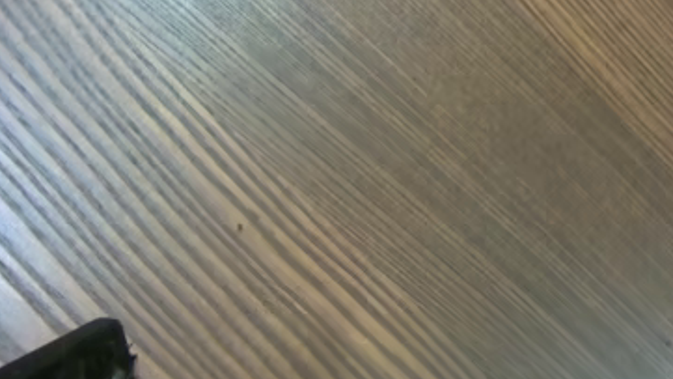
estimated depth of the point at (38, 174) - 9.7 in
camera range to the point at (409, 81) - 9.5 in
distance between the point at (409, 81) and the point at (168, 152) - 3.9 in
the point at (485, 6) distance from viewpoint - 9.4 in
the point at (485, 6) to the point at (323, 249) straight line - 4.7 in
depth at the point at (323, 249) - 9.8 in
